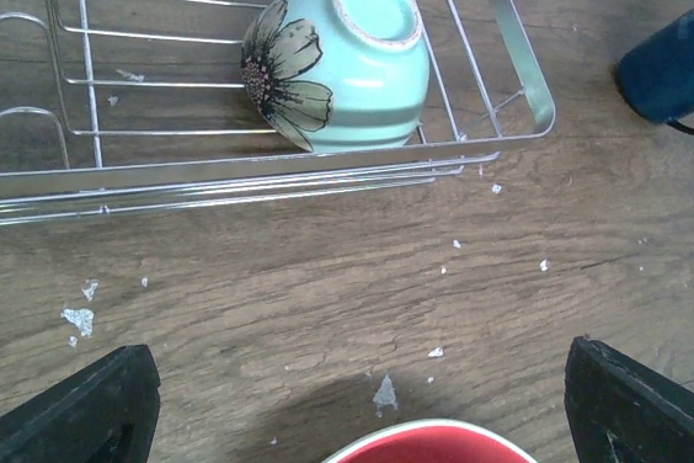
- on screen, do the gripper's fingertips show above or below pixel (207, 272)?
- The gripper's fingertips appear below pixel (207, 272) in the photo.
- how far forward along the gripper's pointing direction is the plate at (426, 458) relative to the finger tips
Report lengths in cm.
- The plate at (426, 458) is 9.0 cm ahead.
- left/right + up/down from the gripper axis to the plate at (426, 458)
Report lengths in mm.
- Move 33 mm to the right and 148 mm down.
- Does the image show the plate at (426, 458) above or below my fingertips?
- The plate at (426, 458) appears below the fingertips in the image.
